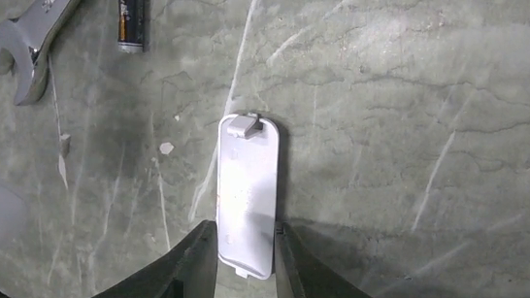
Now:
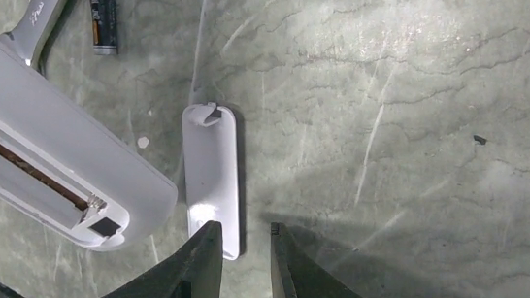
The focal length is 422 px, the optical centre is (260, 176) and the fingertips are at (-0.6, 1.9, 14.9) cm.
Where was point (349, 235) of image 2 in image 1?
[402, 262]
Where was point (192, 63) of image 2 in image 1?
[232, 69]
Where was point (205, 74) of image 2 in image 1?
[246, 82]
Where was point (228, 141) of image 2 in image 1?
[269, 155]
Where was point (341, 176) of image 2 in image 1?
[398, 201]
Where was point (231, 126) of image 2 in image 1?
[273, 140]
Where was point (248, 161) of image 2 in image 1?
[291, 178]
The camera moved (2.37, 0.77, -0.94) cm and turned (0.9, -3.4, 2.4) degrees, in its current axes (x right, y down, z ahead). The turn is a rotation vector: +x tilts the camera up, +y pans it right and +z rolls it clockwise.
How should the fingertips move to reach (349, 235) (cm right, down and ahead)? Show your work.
Same point in image 1: (402, 262)
Lens distortion: small
With the camera's turn undone = (402, 262) rotated by (-0.9, 3.4, -2.4) degrees = (435, 264)
Disparity in x = 435 - 349 = 86 px
Pixels from centre = 435 - 260 = 175 px
Depth = (focal length * move right - pixels from centre * move ahead) / disparity = (422 * 2.37 - 175 * (-0.94)) / 86 = (1000.14 - (-164.5)) / 86 = 1164.64 / 86 = 13.5 cm
Right of the camera = (x - centre x) * depth / focal length = (349 - 260) * 13.5 / 422 = 2.8 cm
Down from the camera = (y - centre y) * depth / focal length = (235 - 176) * 13.5 / 422 = 1.9 cm
Offset = (right, down, depth) - fingertips = (2.8, 1.9, 13.5) - (-0.6, 1.9, 14.9) = (3.4, 0.0, -1.4) cm
Between the fingers? maybe
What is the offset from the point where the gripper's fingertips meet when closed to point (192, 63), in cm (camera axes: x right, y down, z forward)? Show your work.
Same point in image 1: (232, 69)
Lens distortion: small
With the camera's turn undone = (232, 69) rotated by (-0.9, 3.4, -2.4) degrees = (253, 77)
Disparity in x = 253 - 192 = 61 px
Pixels from centre = 253 - 260 = -7 px
Depth = (focal length * move right - pixels from centre * move ahead) / disparity = (422 * 2.37 - (-7) * (-0.94)) / 61 = (1000.14 - 6.58) / 61 = 993.56 / 61 = 16.3 cm
Right of the camera = (x - centre x) * depth / focal length = (192 - 260) * 16.3 / 422 = -2.6 cm
Down from the camera = (y - centre y) * depth / focal length = (63 - 176) * 16.3 / 422 = -4.4 cm
Offset = (right, down, depth) - fingertips = (-2.6, -4.4, 16.3) - (-0.6, 1.9, 14.9) = (-2.0, -6.3, 1.4) cm
Between the fingers? no
